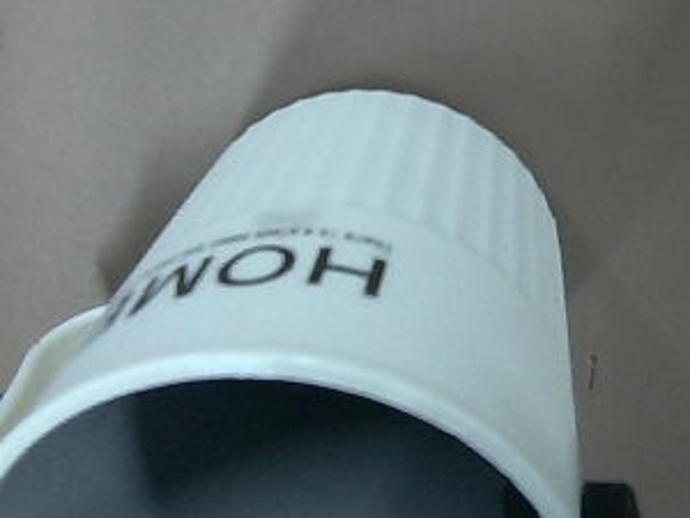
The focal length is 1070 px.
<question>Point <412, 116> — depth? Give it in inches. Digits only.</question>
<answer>7.6</answer>
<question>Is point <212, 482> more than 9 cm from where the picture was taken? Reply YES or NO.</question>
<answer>YES</answer>
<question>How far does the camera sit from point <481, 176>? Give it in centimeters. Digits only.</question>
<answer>18.2</answer>
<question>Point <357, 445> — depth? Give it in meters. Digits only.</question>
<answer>0.213</answer>
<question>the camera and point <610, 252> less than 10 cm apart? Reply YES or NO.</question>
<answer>NO</answer>
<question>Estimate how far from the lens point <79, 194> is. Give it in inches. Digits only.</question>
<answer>9.2</answer>
